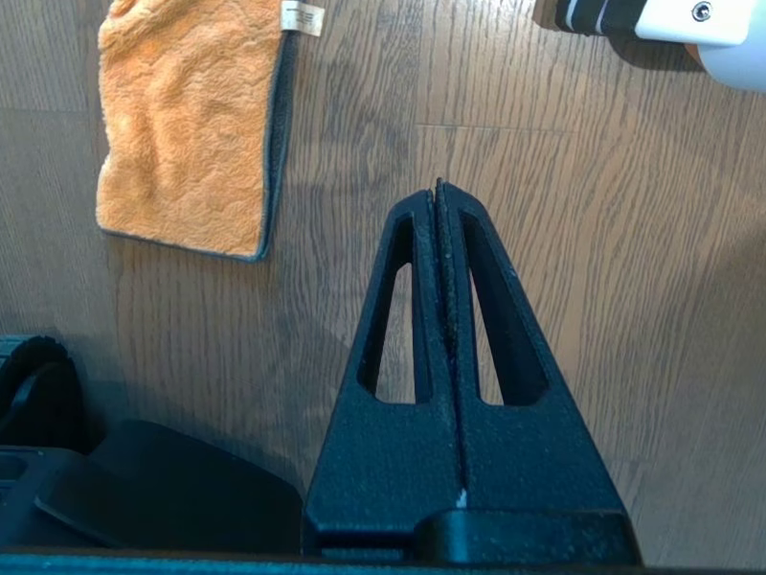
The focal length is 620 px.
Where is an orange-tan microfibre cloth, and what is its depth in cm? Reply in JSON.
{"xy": [193, 44], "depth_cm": 44.2}
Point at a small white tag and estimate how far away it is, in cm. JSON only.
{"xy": [300, 15], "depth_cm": 43.5}
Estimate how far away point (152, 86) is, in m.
0.455
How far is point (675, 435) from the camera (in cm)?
57.1
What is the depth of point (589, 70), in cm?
44.9
